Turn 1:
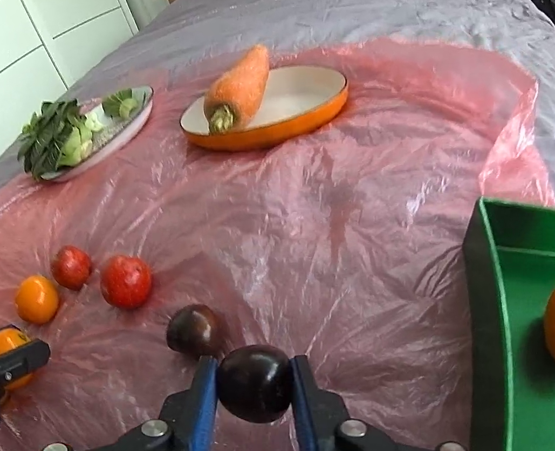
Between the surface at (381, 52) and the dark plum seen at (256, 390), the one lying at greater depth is the surface at (381, 52).
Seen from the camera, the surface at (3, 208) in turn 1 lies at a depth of 317 mm.
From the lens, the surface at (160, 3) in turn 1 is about 1421 mm away.
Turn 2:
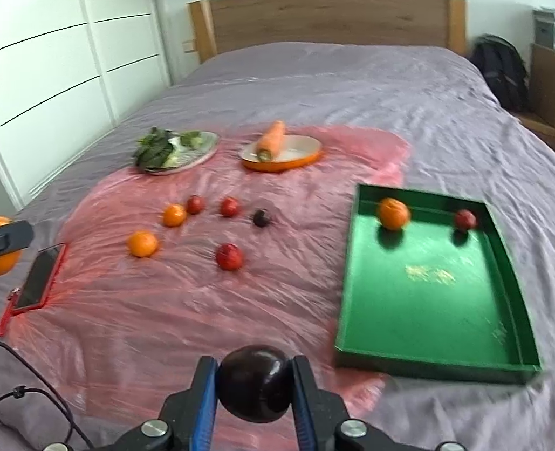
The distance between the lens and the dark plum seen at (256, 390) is 98 mm.
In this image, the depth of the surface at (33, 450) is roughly 234 mm.
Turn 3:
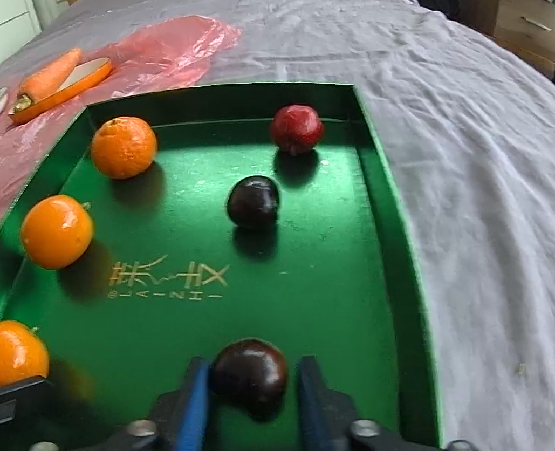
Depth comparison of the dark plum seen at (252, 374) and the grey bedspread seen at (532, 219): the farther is the grey bedspread.
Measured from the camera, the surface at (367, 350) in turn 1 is 132 mm away.
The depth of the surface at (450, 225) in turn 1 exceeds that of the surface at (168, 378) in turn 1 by 25 mm.
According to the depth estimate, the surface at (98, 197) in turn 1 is 276 mm from the camera.
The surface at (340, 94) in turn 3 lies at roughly 234 mm from the camera.
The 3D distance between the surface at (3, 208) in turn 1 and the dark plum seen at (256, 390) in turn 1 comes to 411 mm.
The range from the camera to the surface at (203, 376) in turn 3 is 103 mm.
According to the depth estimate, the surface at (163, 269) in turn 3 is 159 mm from the camera.
